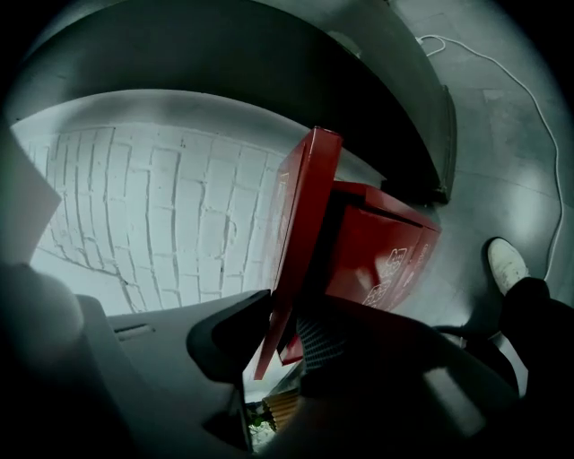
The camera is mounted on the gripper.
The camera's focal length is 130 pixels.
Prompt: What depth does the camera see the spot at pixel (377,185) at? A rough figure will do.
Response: Looks like 45 centimeters.

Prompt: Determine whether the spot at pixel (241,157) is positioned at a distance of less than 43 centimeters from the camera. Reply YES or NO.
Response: YES

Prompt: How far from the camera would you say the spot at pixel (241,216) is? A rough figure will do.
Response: It's about 32 centimeters away.

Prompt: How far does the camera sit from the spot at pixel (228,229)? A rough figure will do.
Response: I'd say 31 centimeters.

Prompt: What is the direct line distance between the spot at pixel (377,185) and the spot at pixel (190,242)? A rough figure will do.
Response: Approximately 63 centimeters.

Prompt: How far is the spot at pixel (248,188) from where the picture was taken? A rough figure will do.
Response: It's about 30 centimeters away.

